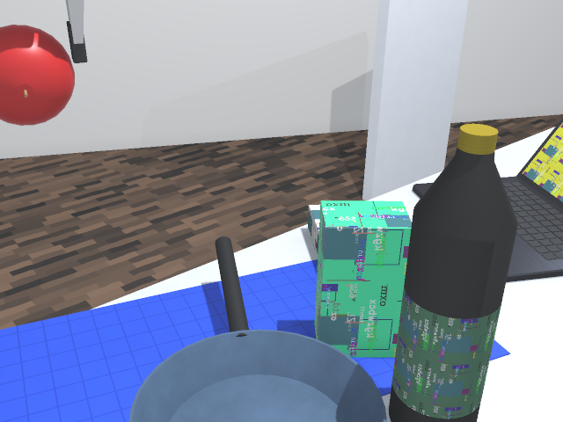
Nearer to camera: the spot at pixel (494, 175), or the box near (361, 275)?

Between the box near (361, 275) and the spot at pixel (494, 175), the nearer to the camera turns out to be the spot at pixel (494, 175).

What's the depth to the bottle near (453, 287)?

The camera sees the bottle near (453, 287) at a depth of 530 millimetres.

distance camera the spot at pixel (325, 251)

Judging by eye, the spot at pixel (325, 251) is 665 millimetres from the camera.

